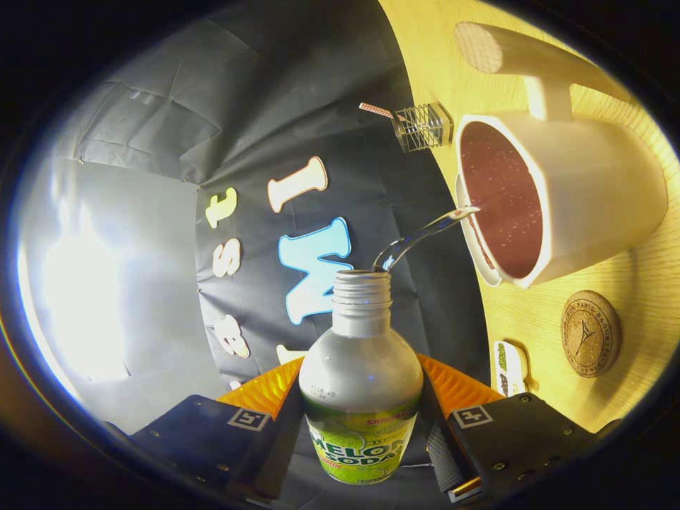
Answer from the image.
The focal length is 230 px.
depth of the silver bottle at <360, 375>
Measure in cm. 8.5 cm
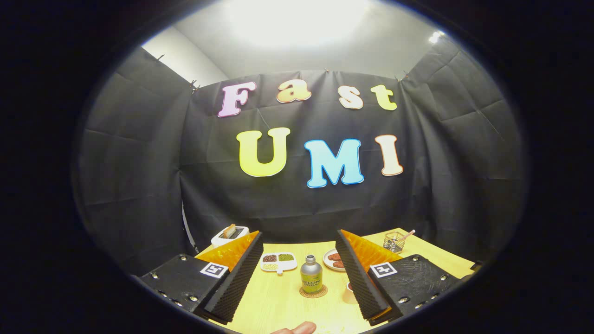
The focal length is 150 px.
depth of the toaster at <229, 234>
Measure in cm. 53.3 cm
